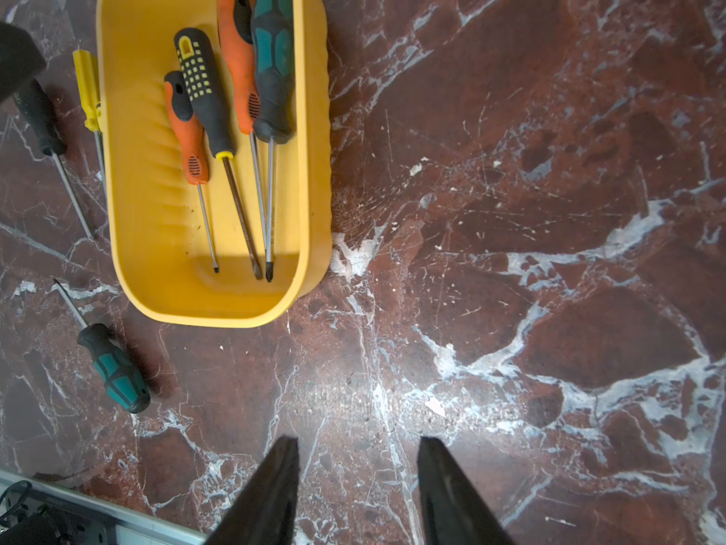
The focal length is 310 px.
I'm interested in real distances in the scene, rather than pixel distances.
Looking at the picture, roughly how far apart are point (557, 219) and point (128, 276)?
0.992ft

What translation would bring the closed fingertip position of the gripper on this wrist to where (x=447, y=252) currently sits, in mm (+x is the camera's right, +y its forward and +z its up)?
(60, 122, 64)

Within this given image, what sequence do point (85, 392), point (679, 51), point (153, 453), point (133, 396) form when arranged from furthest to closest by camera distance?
1. point (85, 392)
2. point (153, 453)
3. point (133, 396)
4. point (679, 51)

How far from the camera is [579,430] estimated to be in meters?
0.20

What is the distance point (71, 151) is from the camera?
0.33 metres

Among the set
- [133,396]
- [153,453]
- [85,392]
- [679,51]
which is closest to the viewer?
[679,51]

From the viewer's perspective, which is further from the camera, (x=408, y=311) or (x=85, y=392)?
(x=85, y=392)

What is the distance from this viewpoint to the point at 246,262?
0.26 metres

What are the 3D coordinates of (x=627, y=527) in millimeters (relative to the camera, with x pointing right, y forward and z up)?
(165, 194, -148)

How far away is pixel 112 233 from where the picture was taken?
22.2 centimetres

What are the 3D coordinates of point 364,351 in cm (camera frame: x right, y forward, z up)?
(0.0, 24.0, -5.8)

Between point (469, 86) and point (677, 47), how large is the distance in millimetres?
107

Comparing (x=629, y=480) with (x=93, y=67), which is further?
(x=93, y=67)

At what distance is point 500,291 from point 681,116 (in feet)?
0.43

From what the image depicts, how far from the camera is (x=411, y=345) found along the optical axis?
0.749 feet

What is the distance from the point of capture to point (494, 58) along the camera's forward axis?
0.20 meters

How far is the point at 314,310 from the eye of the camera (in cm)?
25.1

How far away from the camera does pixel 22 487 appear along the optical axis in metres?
0.39

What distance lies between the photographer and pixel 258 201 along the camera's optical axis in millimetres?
251

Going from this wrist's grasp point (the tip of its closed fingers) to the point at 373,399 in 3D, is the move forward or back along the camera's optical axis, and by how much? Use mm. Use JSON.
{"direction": "forward", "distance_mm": 145}

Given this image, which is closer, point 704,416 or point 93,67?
point 704,416

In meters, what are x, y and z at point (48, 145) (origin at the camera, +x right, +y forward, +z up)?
(-0.332, 0.316, 0.125)

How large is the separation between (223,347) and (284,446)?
8.73 inches

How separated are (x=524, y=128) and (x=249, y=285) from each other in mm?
232

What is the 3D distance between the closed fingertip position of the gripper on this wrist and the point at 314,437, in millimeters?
186

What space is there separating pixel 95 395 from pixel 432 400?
1.241ft

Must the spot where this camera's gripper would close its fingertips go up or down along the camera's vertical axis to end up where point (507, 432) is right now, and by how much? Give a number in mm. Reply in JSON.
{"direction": "down", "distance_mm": 51}
